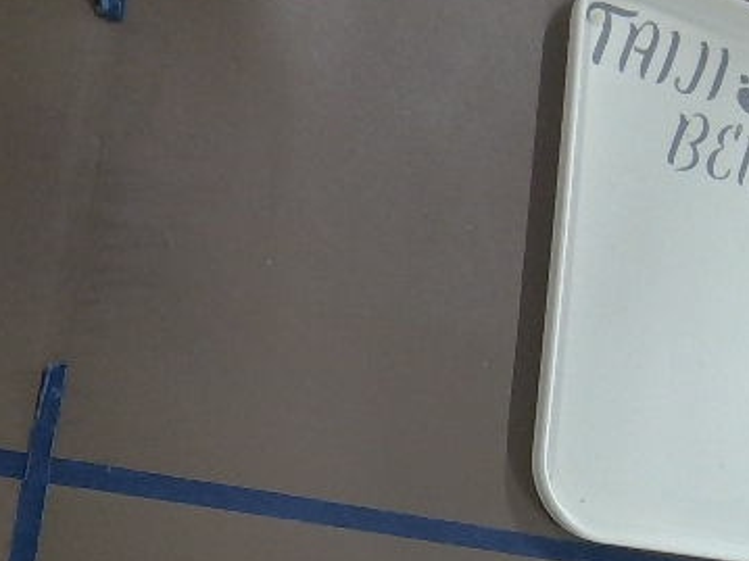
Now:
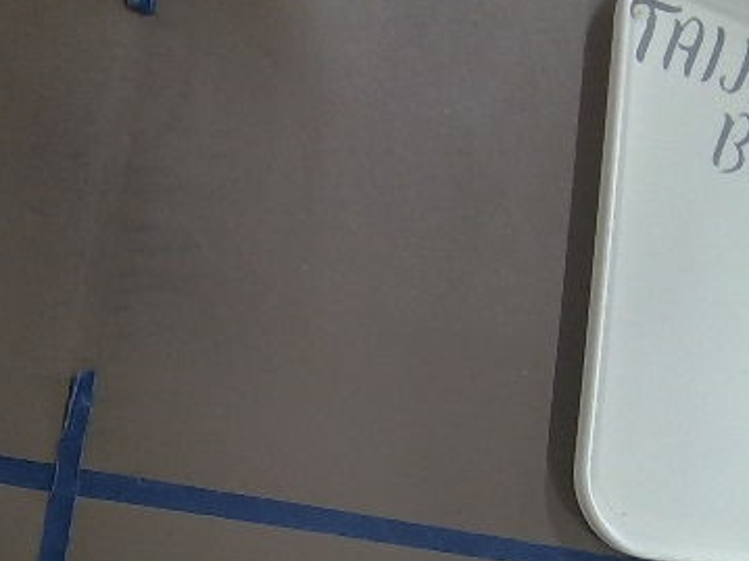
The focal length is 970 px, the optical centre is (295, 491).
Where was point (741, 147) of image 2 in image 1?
[696, 146]
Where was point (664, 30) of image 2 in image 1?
[620, 33]
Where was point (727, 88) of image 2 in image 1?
[681, 89]
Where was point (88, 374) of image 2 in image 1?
[60, 366]
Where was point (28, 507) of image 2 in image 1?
[1, 495]
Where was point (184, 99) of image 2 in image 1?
[152, 101]
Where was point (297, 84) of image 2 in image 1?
[261, 87]
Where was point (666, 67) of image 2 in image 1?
[622, 69]
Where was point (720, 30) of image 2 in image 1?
[675, 33]
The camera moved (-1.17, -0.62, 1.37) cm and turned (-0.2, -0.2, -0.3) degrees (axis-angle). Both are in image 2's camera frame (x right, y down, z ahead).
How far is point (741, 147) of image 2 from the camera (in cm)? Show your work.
Same point in image 1: (696, 146)
Lens distortion: small
With the camera's turn undone = (696, 146) rotated by (0.2, 0.2, 0.3) degrees = (702, 144)
Parallax in x = 702 − 741 = -39 px
Pixels from centre = 702 − 295 = 407 px
Depth = (focal length × move right − pixels from centre × move ahead) / parallax = (970 × (-1.17) − 407 × 1.37) / (-39) = (-1134.9 − 557.59) / (-39) = -1692.49 / (-39) = 43.4 cm
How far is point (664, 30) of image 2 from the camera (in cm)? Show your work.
Same point in image 1: (620, 33)
Lens distortion: small
With the camera's turn undone = (620, 33) rotated by (0.2, 0.2, 0.3) degrees = (627, 30)
Parallax in x = 627 − 664 = -37 px
Pixels from centre = 627 − 295 = 332 px
Depth = (focal length × move right − pixels from centre × move ahead) / parallax = (970 × (-1.17) − 332 × 1.37) / (-37) = (-1134.9 − 454.84) / (-37) = -1589.74 / (-37) = 43.0 cm
